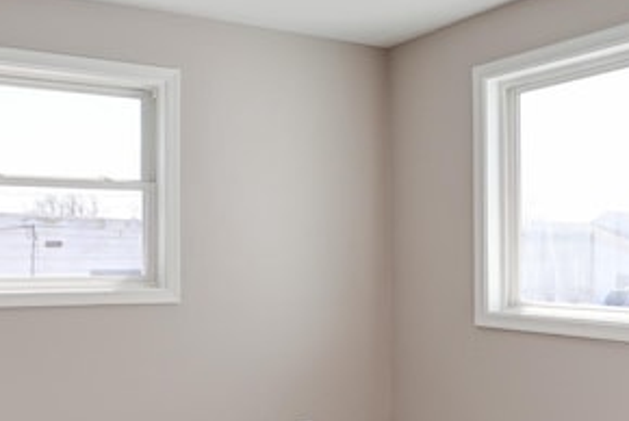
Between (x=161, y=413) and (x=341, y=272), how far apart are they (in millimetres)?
1169

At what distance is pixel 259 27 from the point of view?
12.3 ft

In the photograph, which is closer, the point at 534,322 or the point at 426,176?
the point at 534,322

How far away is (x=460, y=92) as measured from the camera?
3725mm

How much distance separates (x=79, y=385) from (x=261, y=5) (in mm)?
1813

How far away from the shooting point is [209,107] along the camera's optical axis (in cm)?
358

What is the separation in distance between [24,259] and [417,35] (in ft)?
7.13

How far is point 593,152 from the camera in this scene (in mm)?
3299

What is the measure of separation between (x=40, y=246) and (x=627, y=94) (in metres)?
2.45

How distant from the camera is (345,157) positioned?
4.01 m

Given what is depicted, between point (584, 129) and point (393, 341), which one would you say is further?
point (393, 341)

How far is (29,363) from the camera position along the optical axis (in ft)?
9.99

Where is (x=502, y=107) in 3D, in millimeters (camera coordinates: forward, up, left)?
(3641, 458, -837)

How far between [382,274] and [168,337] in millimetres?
1250

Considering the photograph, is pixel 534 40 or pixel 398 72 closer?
pixel 534 40

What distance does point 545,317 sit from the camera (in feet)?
10.7

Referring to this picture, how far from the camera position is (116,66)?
3.32 m

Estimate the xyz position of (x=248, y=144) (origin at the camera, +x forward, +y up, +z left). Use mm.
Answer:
(3694, 310, 320)

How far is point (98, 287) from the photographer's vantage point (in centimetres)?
331

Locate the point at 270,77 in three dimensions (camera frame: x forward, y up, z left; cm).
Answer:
(378, 64, 22)

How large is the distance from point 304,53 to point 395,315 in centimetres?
142
